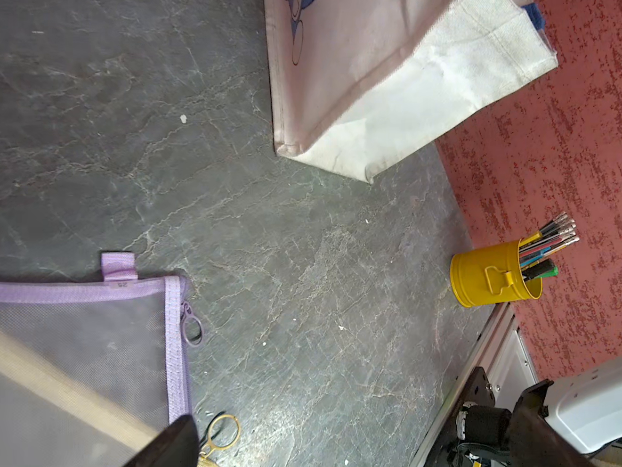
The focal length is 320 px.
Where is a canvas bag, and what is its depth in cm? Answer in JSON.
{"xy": [398, 48], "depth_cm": 24.4}
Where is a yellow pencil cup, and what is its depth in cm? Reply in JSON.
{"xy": [486, 272], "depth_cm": 49.7}
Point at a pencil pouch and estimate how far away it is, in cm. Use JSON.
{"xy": [65, 382], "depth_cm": 19.6}
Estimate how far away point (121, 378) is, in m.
0.21
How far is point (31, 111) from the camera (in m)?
0.21
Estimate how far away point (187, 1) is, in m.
0.31
